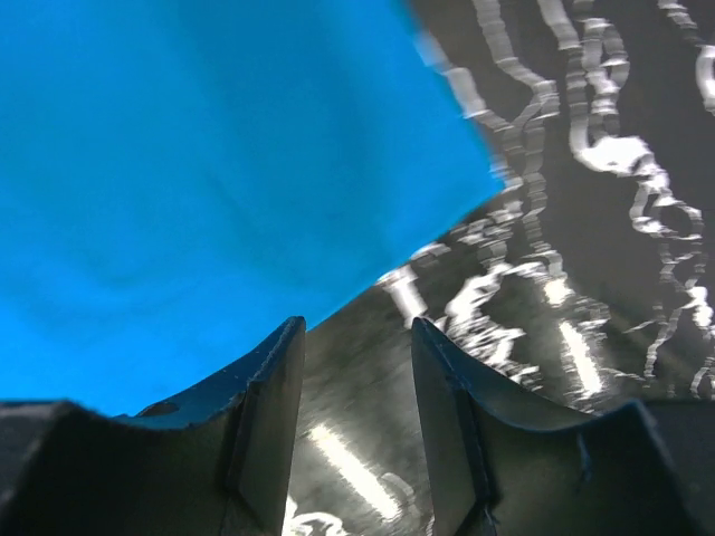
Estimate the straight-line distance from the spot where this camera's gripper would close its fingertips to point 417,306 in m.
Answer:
0.04

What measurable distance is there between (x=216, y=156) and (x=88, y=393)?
106 mm

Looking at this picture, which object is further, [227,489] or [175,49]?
[175,49]

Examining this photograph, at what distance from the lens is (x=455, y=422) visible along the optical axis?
0.08 metres

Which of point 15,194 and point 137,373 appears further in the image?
point 137,373

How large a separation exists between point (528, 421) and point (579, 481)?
20mm

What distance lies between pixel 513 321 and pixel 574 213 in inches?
2.12

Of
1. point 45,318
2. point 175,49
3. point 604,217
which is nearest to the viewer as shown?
point 175,49

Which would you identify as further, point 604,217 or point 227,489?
point 604,217

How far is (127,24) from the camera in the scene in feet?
0.40

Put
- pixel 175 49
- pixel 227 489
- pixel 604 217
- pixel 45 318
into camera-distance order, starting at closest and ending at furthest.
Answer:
pixel 227 489 < pixel 175 49 < pixel 45 318 < pixel 604 217

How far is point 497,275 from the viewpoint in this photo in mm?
187

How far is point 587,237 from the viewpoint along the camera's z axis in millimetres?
189

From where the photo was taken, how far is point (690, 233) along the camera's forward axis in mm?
200

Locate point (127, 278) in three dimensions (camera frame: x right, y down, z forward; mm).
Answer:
(-82, 2, 152)

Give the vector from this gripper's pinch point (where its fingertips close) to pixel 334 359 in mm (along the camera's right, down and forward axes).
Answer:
(-10, 18, 38)

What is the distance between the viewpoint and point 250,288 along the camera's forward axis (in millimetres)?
165

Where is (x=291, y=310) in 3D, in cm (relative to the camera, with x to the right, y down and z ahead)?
(-2.8, 1.5, 17.3)

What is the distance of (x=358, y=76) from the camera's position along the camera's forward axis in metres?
0.14

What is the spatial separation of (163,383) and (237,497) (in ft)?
0.39

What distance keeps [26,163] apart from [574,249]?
0.670ft

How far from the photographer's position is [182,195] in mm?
145

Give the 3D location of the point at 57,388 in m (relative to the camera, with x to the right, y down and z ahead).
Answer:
(-0.115, 0.044, 0.164)

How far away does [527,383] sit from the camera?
21.9 centimetres

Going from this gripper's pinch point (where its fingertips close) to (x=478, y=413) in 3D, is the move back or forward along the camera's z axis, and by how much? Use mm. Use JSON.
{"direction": "back", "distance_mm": 77}

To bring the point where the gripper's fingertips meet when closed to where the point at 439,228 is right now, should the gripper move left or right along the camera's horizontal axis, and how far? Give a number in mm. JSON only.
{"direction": "right", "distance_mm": 32}
